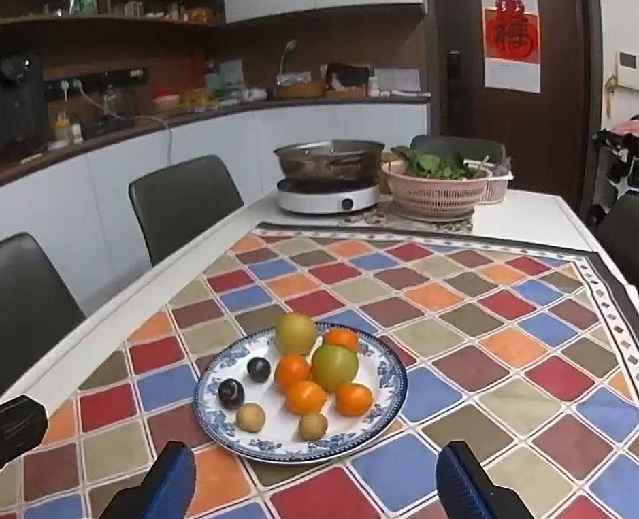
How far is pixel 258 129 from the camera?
212.4 cm

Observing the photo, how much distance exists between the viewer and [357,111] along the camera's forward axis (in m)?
1.99

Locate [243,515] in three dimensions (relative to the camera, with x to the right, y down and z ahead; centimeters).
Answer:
(-6.0, 19.7, 27.8)

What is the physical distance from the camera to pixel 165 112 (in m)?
1.74

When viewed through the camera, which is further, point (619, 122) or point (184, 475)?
point (619, 122)

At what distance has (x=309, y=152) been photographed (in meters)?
1.07

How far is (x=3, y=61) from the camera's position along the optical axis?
1.01 metres

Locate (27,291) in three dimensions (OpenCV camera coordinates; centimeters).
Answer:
(-66.4, 4.4, 79.0)

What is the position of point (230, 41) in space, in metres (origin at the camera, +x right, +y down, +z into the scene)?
(-0.517, -1.332, 2.244)

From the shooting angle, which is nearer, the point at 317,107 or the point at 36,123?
the point at 36,123

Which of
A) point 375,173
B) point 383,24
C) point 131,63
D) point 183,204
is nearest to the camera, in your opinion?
point 375,173

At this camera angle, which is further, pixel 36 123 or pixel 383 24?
pixel 383 24

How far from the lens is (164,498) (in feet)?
0.27

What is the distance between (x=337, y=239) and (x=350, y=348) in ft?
1.32

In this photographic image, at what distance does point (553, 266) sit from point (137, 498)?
749 millimetres

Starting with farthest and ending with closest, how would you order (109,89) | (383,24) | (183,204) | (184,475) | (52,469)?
(383,24) > (109,89) > (183,204) > (52,469) > (184,475)

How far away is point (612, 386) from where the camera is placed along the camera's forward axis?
1.235ft

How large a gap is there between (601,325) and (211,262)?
0.66 metres

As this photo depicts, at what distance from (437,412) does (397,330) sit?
15.0cm

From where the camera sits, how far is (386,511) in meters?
0.28

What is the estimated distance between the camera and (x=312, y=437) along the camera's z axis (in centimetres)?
34.3

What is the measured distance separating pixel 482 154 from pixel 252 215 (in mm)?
881

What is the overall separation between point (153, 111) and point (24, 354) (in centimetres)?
134.0
